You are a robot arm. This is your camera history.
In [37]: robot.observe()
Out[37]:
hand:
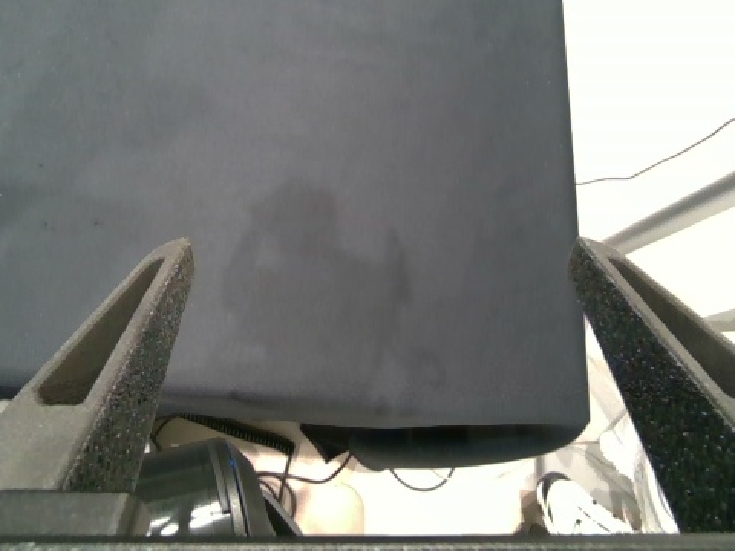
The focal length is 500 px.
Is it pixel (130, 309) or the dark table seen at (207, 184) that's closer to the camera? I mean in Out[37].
pixel (130, 309)
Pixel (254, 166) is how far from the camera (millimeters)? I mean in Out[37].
373
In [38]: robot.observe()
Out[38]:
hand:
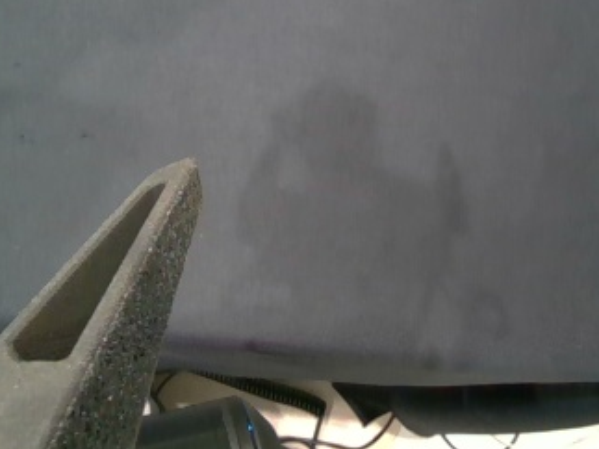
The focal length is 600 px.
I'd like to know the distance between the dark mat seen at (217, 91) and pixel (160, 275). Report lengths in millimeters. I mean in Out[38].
279
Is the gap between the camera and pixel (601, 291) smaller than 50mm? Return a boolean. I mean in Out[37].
false
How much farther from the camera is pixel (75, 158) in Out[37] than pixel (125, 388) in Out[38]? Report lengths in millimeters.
248
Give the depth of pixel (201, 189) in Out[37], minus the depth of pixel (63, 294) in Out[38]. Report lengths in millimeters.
266
